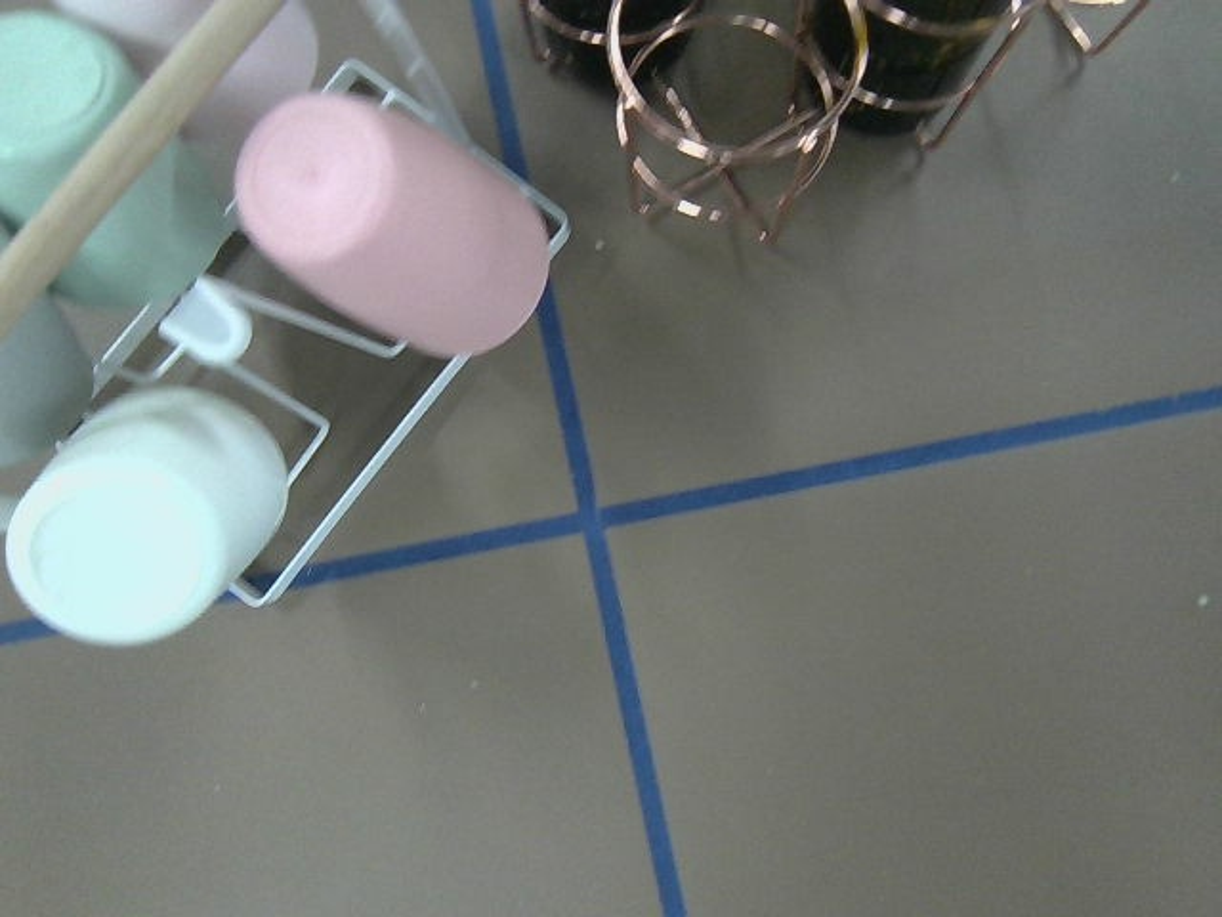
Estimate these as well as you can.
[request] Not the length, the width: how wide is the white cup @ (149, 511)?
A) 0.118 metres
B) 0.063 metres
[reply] B
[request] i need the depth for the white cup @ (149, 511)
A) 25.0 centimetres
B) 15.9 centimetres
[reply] A
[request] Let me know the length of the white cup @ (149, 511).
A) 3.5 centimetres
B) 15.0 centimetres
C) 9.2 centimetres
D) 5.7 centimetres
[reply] C
